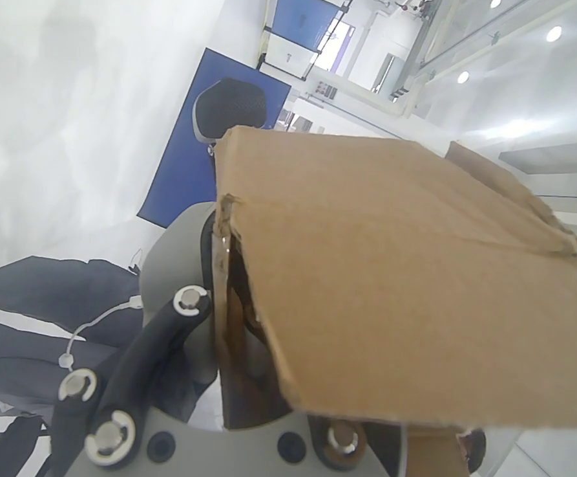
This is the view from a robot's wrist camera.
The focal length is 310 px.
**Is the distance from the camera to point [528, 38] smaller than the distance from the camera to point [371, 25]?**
Yes

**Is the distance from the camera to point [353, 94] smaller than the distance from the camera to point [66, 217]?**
No

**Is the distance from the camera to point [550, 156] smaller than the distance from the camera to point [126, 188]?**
No

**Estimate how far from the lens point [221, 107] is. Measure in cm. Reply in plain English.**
Somewhere near 22cm.

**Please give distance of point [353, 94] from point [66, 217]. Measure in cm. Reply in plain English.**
approx 601cm

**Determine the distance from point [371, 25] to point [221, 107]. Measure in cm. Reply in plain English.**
They're about 697cm apart.

